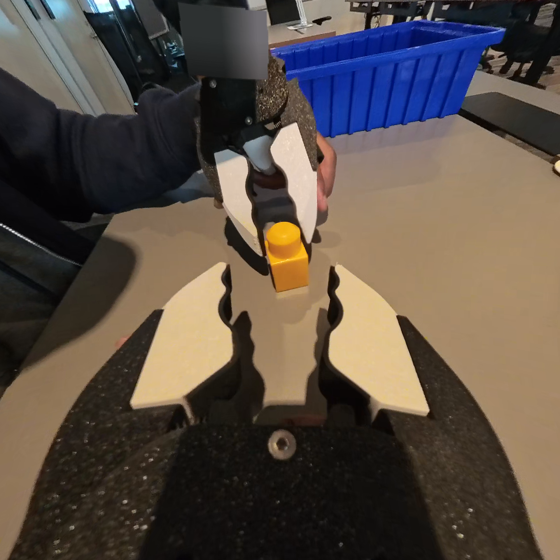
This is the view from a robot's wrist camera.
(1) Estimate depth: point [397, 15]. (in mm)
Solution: I'd estimate 2653 mm.
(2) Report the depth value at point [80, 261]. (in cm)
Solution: Maybe 29 cm.
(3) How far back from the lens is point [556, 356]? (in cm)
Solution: Its depth is about 16 cm.
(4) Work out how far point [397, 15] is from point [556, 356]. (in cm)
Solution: approx 409 cm
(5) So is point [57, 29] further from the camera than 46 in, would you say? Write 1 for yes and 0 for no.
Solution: 1
